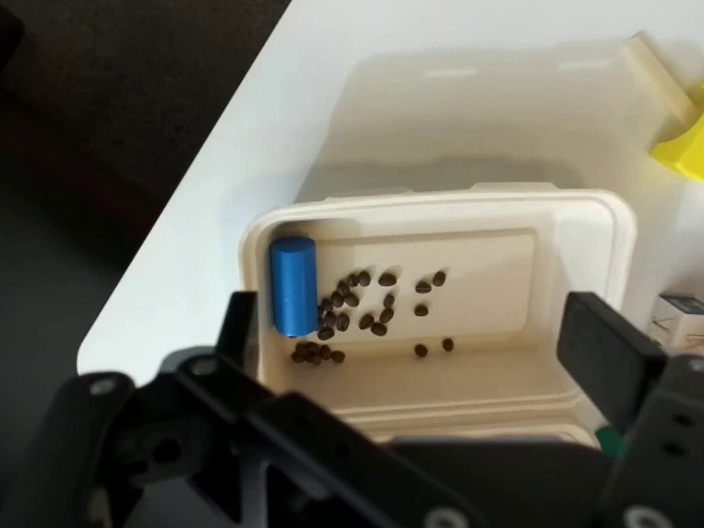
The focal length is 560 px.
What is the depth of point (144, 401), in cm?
11.1
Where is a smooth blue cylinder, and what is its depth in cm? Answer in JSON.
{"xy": [292, 249], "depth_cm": 35.2}
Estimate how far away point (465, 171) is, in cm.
37.0
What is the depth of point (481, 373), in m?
0.39
